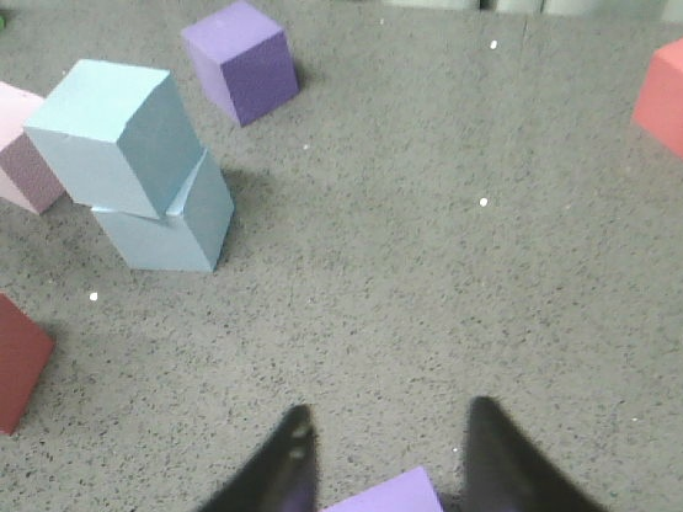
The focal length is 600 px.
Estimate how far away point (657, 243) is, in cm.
40.7
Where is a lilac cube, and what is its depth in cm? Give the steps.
Pixel: (236, 48)
Edges: (202, 83), (285, 40)
Size in pixels = sqrt((285 - 202)^2 + (83 - 40)^2) = 93 px
Actual size: about 7.8 cm
Distance from the camera = focal length * actual size / size in pixels = 600 * 7.8 / 93 = 50.3 cm
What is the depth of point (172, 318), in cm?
39.7
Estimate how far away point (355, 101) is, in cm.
50.9
